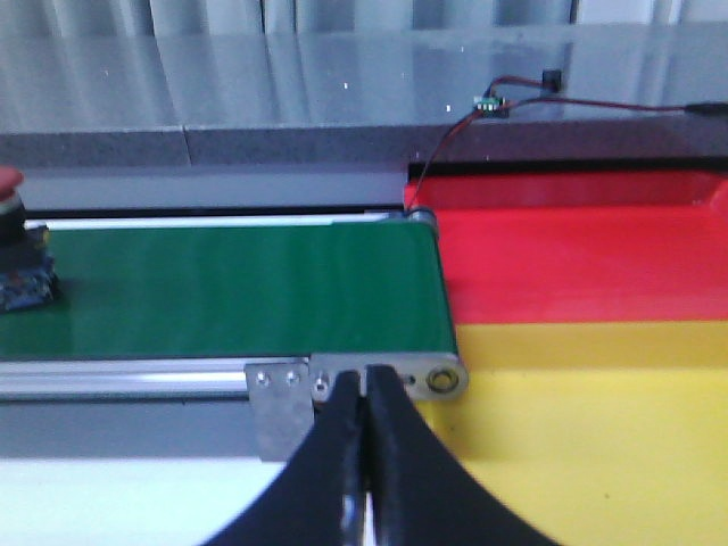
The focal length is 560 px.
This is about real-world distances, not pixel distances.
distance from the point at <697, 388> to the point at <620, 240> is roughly 7.6 inches
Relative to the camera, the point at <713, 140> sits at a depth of 20.7 inches.
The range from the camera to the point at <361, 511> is 3.0 inches.
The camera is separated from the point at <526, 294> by 17.4 inches.
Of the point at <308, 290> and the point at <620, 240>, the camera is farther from the point at <620, 240>.
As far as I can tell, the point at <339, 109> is 23.1 inches from the camera.
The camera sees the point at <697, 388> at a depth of 13.7 inches.
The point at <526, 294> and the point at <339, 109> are 11.0 inches apart.
